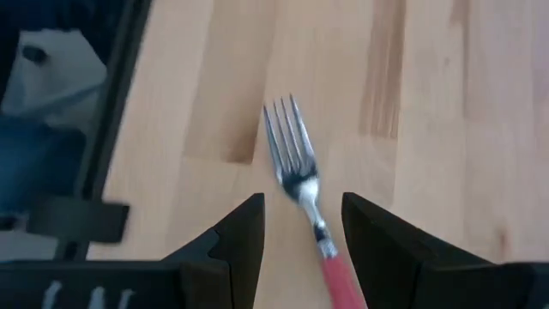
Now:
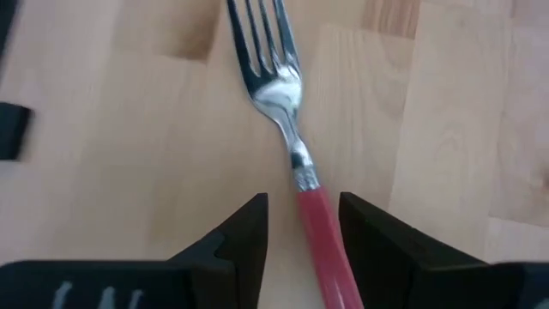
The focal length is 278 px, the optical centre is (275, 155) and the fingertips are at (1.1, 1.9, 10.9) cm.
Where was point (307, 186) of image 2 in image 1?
[328, 251]
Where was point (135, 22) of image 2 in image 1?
[198, 138]
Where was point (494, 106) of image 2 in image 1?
[458, 185]
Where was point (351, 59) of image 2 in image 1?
[353, 157]
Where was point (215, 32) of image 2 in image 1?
[255, 142]
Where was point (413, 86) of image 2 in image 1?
[398, 173]
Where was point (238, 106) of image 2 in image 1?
[273, 195]
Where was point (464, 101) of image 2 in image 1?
[436, 182]
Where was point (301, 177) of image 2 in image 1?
[323, 246]
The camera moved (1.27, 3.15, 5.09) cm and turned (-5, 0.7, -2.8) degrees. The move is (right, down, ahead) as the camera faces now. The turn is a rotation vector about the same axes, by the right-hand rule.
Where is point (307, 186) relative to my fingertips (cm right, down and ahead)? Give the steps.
In image 1: (328, 251)
Lens distortion: small
Without the rotation = (328, 251) rotated by (5, -0.7, 2.8) degrees = (319, 227)
Shift in y = 227 − 186 = 41 px
Pixels from centre = 227 − 155 = 72 px
Depth = (focal length × move down − pixels from centre × move ahead) / shift = (278 × 3.15 − 72 × 5.09) / 41 = (875.7 − 366.48) / 41 = 509.22 / 41 = 12.4 cm
Right of the camera = (x − centre x) × depth / focal length = (307 − 275) × 12.4 / 278 = 1.4 cm
Down from the camera = (y − centre y) × depth / focal length = (186 − 155) × 12.4 / 278 = 1.4 cm
From the fingertips = (right, down, depth) − fingertips = (1.4, 1.4, 12.4) − (1.1, 1.9, 10.9) = (0.3, -0.5, 1.5) cm
Between the fingers? no
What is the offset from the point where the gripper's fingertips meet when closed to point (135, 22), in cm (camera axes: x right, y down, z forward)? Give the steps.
In image 1: (198, 138)
Lens distortion: small
Without the rotation = (198, 138) rotated by (5, -0.7, 2.8) degrees = (195, 109)
Shift in y = 109 − 22 = 87 px
Pixels from centre = 109 − 155 = -46 px
Depth = (focal length × move down − pixels from centre × move ahead) / shift = (278 × 3.15 − (-46) × 5.09) / 87 = (875.7 − (-234.14)) / 87 = 1109.84 / 87 = 12.8 cm
Right of the camera = (x − centre x) × depth / focal length = (135 − 275) × 12.8 / 278 = -6.4 cm
Down from the camera = (y − centre y) × depth / focal length = (22 − 155) × 12.8 / 278 = -6.1 cm
From the fingertips = (right, down, depth) − fingertips = (-6.4, -6.1, 12.8) − (1.1, 1.9, 10.9) = (-7.5, -8.0, 1.9) cm
Between the fingers? no
